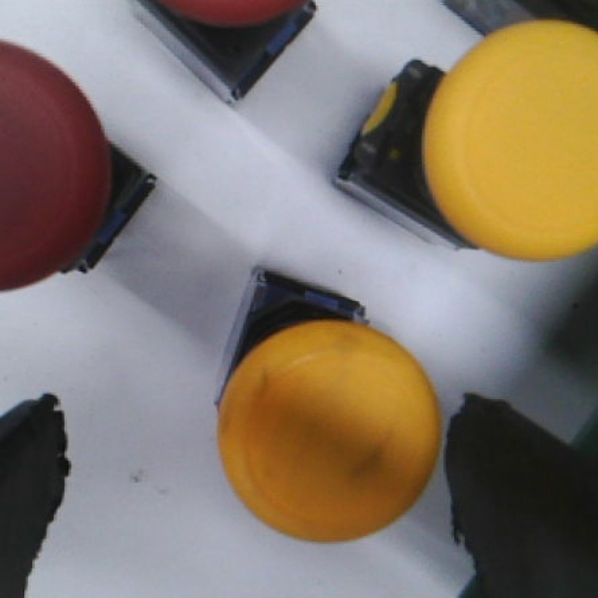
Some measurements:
Taken left-right from the claw, the yellow button at (331, 414) is located 1.3 centimeters to the right.
Relative to where the jaws point in the wrist view, the yellow button at (331, 414) is 1.3 centimeters up.
